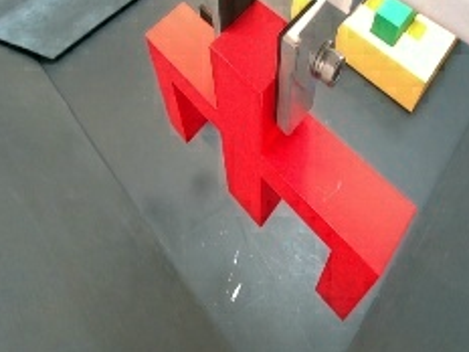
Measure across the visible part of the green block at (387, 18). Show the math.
True span ≈ 4.4 cm
Edges: (377, 11), (405, 30)
Span in the image = √((405 - 377)² + (30 - 11)²) = 34 px
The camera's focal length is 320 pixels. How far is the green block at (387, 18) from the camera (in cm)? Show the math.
Depth = focal length · true span / span in the image = 320 · 4.4 / 34 = 41.4 cm
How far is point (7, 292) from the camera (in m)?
0.264
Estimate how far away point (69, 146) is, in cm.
42.3
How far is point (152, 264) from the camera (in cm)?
36.0
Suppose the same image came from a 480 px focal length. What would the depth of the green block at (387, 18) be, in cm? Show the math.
Depth = focal length · true span / span in the image = 480 · 4.4 / 34 = 62.1 cm
